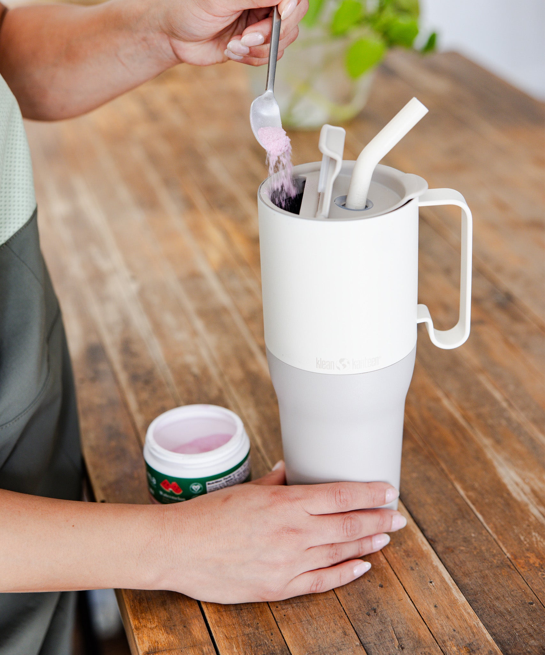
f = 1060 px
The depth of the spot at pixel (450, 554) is 73 cm.
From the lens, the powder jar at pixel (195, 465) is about 73 cm away.
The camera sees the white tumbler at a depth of 65 cm.
